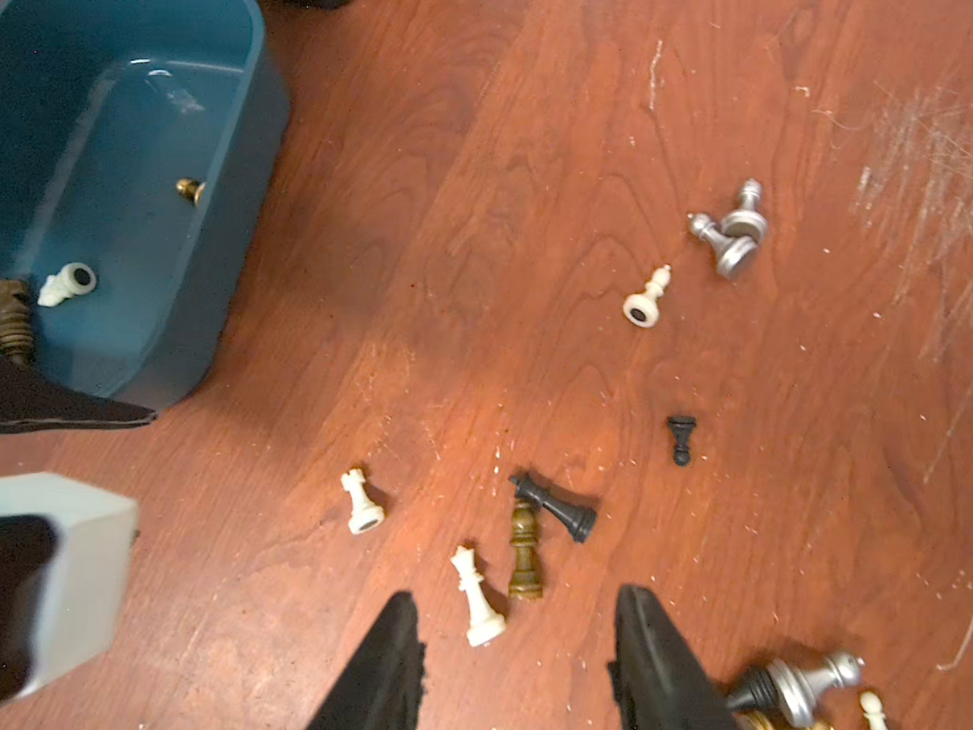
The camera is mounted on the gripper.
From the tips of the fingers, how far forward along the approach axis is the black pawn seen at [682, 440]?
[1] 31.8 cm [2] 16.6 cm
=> 2
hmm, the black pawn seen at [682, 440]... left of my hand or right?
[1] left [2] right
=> 2
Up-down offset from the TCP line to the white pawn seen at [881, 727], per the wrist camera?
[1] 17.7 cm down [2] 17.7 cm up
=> 1
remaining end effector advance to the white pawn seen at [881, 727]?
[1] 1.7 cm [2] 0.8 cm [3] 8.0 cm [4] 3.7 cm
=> 3
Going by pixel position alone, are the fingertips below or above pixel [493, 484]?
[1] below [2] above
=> 1
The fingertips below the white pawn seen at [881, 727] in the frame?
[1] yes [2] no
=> 2
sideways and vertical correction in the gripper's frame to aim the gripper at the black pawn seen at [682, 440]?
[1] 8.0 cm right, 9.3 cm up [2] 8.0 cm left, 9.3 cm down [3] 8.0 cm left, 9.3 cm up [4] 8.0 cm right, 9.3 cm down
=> 4
